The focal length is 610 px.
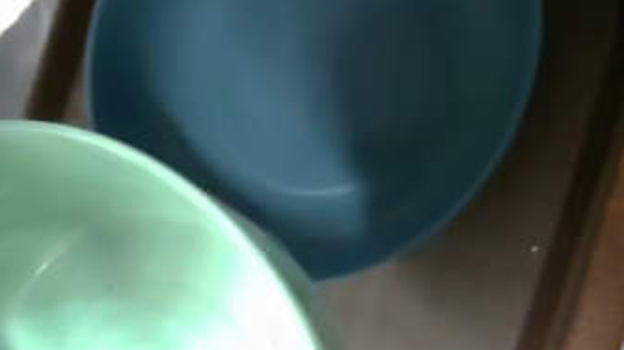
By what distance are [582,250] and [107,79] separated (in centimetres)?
22.7

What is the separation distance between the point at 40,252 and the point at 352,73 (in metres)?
0.182

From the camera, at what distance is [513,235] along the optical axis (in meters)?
0.253

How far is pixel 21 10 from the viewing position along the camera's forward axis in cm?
35.5

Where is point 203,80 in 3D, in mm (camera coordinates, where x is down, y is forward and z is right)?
(-48, 316, -55)

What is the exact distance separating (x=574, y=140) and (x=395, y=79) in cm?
8.3

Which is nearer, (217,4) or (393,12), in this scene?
(393,12)

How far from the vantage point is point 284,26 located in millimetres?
307

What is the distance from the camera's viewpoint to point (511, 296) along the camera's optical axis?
249 mm

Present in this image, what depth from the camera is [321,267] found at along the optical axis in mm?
247

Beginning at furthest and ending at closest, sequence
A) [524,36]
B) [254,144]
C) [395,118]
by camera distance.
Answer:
1. [254,144]
2. [395,118]
3. [524,36]

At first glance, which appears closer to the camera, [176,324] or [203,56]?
[176,324]

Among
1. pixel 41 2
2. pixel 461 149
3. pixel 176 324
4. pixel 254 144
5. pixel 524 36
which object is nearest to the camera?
pixel 176 324

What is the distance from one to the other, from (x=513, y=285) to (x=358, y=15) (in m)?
0.144

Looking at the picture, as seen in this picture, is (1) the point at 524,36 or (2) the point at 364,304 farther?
(2) the point at 364,304

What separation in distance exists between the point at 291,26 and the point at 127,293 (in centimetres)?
19.8

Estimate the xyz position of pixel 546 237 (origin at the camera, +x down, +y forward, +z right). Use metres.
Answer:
(0.026, 0.248, 0.097)

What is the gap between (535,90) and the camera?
0.260 metres

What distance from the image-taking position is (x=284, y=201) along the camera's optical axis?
292 millimetres

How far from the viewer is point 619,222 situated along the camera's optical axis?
238 mm

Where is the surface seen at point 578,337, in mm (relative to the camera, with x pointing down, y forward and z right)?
(65, 236, 107)

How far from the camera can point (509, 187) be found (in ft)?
0.843

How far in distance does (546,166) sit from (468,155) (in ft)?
0.124
